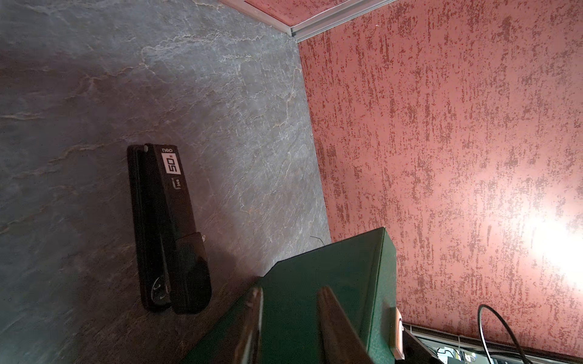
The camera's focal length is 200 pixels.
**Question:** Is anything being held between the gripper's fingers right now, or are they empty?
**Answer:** The gripper's fingers look empty.

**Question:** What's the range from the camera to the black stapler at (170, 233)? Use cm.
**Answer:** It's about 17.6 centimeters away.

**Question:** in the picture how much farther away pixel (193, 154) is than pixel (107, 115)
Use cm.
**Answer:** Approximately 7.5 centimeters.

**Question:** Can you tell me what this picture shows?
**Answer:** A black stapler lies on a grey marbled surface near a dark green box-like object, with a mottled pink wall to the side and gripper fingers at the bottom edge.

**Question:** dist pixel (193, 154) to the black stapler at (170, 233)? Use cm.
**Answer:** They're about 10.6 centimeters apart.

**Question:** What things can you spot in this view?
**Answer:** A black stapler, a dark green box-like object, a cable and gripper fingers.

